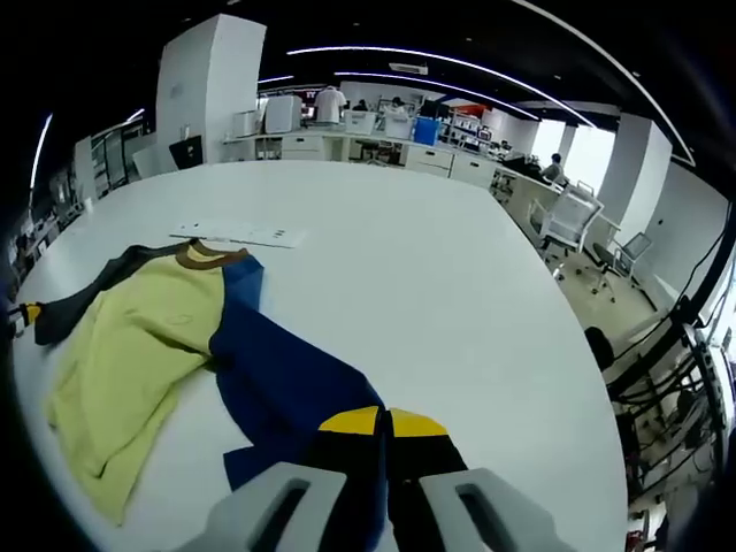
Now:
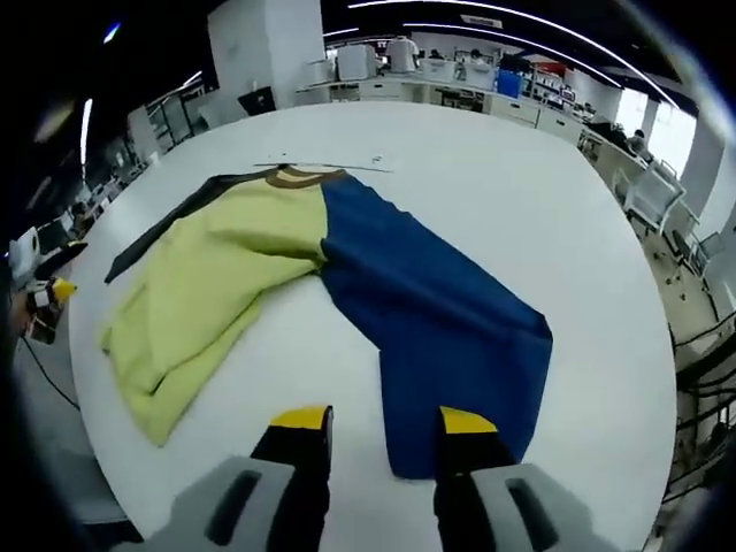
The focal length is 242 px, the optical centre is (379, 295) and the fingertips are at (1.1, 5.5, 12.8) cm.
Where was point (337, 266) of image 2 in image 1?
[225, 364]
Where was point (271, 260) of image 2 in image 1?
[175, 352]
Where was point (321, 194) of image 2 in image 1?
[222, 279]
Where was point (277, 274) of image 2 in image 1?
[181, 367]
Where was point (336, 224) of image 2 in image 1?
[228, 317]
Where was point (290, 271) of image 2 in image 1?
[189, 365]
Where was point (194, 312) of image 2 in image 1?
[120, 399]
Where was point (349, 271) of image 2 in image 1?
[233, 372]
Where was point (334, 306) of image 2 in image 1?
[224, 406]
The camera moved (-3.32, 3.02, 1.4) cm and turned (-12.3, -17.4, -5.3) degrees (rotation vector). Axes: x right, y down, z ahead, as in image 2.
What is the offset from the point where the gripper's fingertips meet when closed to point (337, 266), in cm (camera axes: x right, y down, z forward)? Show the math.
Match in image 1: (225, 364)
Lens distortion: too large to triangulate
Depth ~ 18.9 cm
Right of the camera = (x - centre x) * depth / focal length = (337 - 379) * 18.9 / 242 = -3.3 cm
Down from the camera = (y - centre y) * depth / focal length = (266 - 295) * 18.9 / 242 = -2.3 cm
From the fingertips = (right, down, depth) - fingertips = (-3.3, -2.3, 18.9) - (1.1, 5.5, 12.8) = (-4.4, -7.8, 6.1) cm
Between the fingers? no
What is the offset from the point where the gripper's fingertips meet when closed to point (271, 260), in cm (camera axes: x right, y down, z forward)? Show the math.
Match in image 1: (175, 352)
Lens distortion: too large to triangulate
Depth ~ 21.2 cm
Right of the camera ~ -10.2 cm
Down from the camera ~ -3.3 cm
From the fingertips = (right, down, depth) - fingertips = (-10.2, -3.3, 21.2) - (1.1, 5.5, 12.8) = (-11.3, -8.8, 8.4) cm
Between the fingers? no
